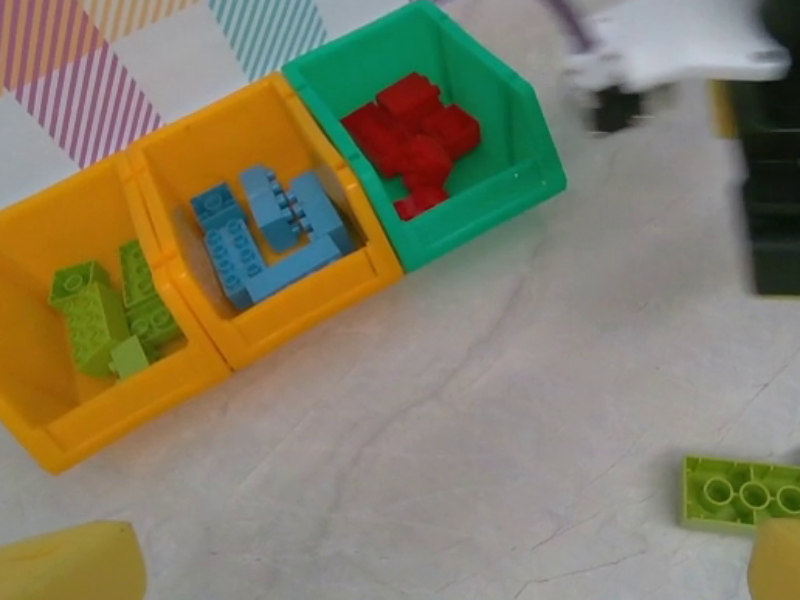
1. How far does the TCP still need to travel forward to reach the level of the lime green brick seen at x=96, y=313 in cm?
Still 29.6cm.
2. How far does the TCP still need to travel forward to reach the level of the orange bin seen at x=261, y=126 in cm?
Still 39.4cm.
3. How far does the TCP still need to travel forward to reach the level of the light-blue lego seen at x=234, y=251 in cm?
Still 33.5cm.
4. Left or right of the gripper: the lime green brick seen at x=96, y=313?
The lime green brick seen at x=96, y=313? left.
5. Need the left-right offset of the orange bin seen at x=261, y=126 wrt the fingertips. (in cm)
Maybe 13.1cm left.
6. State the lateral offset of the light-blue lego seen at x=234, y=251 with respect to the gripper tips. (in cm)
Approximately 14.3cm left.
